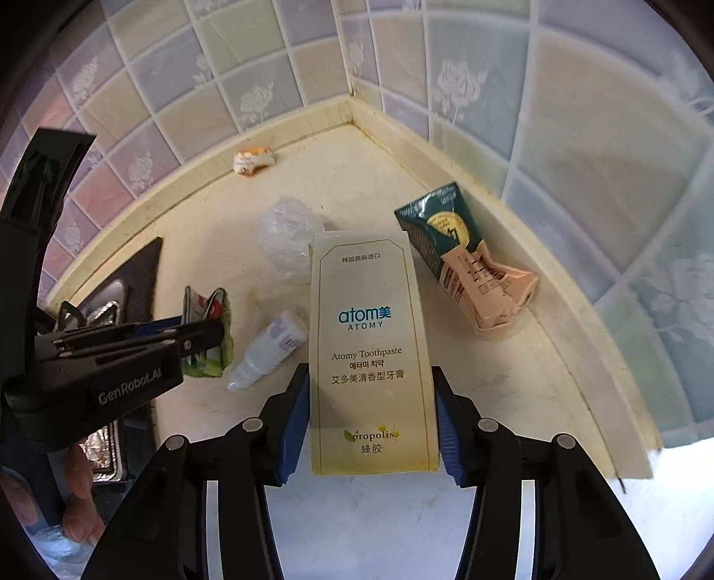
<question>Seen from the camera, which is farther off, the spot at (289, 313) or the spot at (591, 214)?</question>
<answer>the spot at (289, 313)</answer>
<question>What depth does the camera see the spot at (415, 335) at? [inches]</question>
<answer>4.2in</answer>
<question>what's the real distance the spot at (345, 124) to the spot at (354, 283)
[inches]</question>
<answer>12.1in</answer>
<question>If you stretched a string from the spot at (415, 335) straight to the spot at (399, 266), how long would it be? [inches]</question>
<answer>1.3in</answer>
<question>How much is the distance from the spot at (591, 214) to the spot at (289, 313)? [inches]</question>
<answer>7.5in</answer>
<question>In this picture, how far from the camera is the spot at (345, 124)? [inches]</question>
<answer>12.4in</answer>
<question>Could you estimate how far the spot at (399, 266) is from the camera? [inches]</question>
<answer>4.7in</answer>
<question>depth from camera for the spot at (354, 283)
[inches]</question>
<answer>4.7in</answer>
